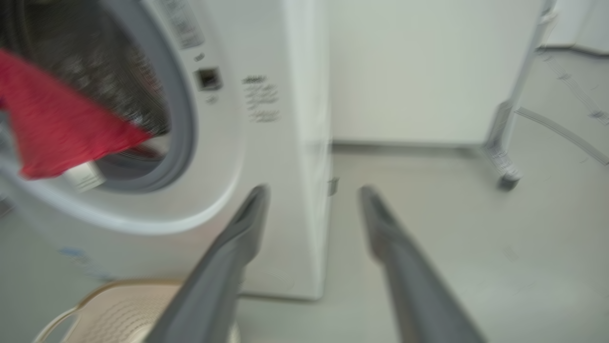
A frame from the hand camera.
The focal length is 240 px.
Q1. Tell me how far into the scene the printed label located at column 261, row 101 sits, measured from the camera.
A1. It's roughly 8.8 inches from the lens.

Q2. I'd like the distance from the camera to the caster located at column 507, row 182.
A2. Somewhere near 27.6 inches.

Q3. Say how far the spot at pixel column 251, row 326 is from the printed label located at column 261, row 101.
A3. It's about 17.5 inches.

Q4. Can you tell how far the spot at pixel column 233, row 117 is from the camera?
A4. Its depth is about 10.1 inches.

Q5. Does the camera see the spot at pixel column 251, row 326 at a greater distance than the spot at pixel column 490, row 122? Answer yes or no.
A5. No.

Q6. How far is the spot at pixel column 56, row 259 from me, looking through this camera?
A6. I'd estimate 24.7 inches.

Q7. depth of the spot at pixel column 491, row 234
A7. 23.3 inches from the camera.

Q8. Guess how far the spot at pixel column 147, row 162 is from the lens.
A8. 14.8 inches.

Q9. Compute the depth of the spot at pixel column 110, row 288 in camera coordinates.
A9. Somewhere near 15.7 inches.

